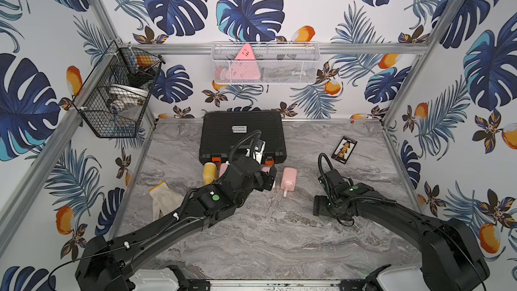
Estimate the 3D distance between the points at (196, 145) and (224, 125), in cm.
16.5
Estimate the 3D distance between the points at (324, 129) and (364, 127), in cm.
19.8
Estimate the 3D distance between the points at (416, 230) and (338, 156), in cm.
60.4
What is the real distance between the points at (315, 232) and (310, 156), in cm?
34.6
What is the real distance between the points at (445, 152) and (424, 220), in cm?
54.3
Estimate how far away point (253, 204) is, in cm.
95.9
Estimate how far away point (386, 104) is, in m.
1.210
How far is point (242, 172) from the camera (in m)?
0.538
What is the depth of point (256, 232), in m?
0.888
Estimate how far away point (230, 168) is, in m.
0.549
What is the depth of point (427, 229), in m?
0.469
